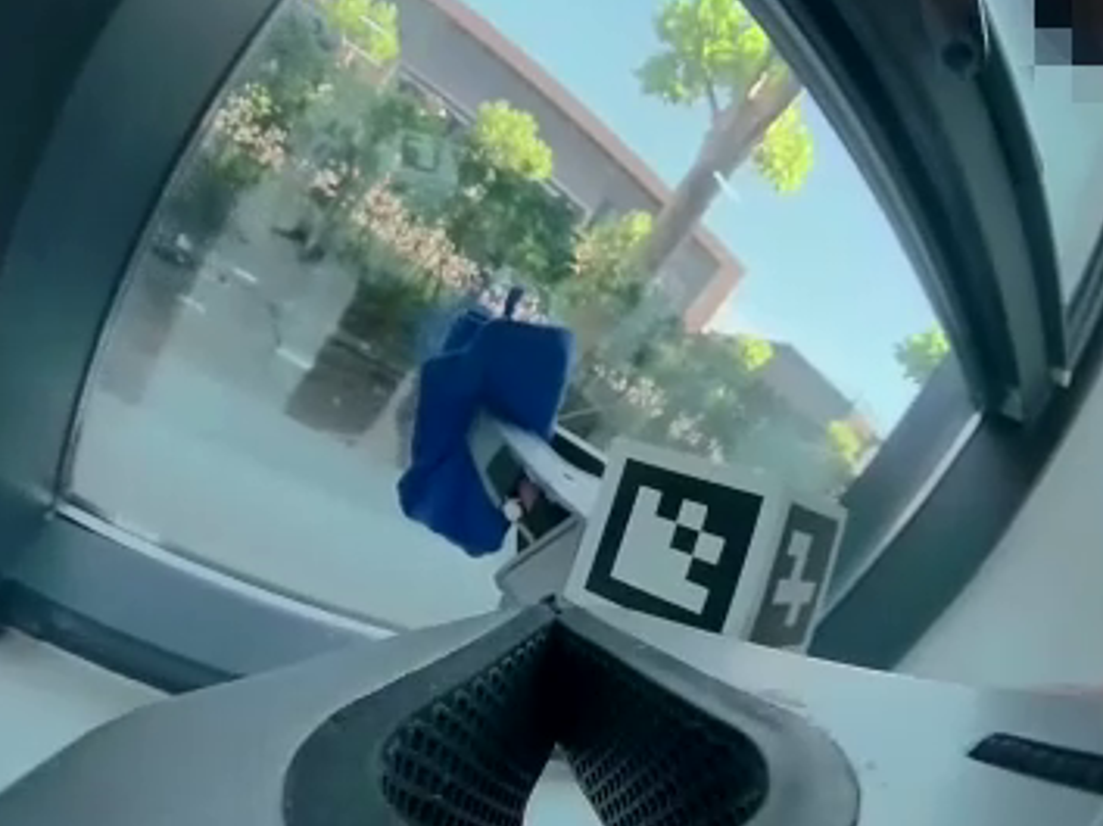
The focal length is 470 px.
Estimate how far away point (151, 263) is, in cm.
23.6
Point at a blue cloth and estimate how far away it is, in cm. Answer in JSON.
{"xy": [456, 422], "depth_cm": 26.1}
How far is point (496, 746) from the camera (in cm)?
7.9
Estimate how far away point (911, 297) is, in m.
0.463
